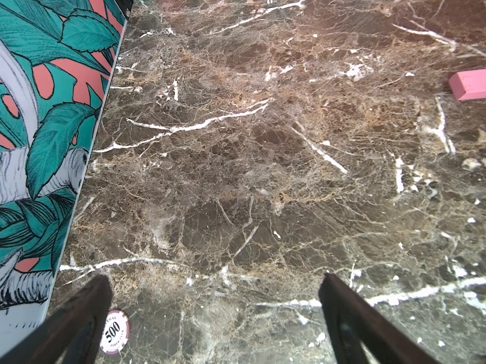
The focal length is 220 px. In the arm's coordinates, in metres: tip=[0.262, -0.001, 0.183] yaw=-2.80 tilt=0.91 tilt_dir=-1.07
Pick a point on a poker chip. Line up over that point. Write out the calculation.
Poker chip: pixel (114, 332)
Going straight down, the gripper lands at: (244, 274)
Error right in the picture ≈ -0.152 m
Error up in the picture ≈ -0.056 m
Picture right, in the arm's axes = (cos(yaw), sin(yaw)) = (cos(-2.80), sin(-2.80)) = (-0.942, -0.335)
Picture up, in the arm's axes = (-sin(yaw), cos(yaw)) = (0.335, -0.942)
Move = error right × picture right + error up × picture up = -0.152 × (-0.942, -0.335) + (-0.056) × (0.335, -0.942) = (0.124, 0.104) m
New position = tip + move = (0.262, -0.001) + (0.124, 0.104) = (0.386, 0.103) m
Distance to move = √(0.124² + 0.104²) = 0.162 m
Lined up already (within 0.02 m)? 0.162 ≥ 0.02, so no
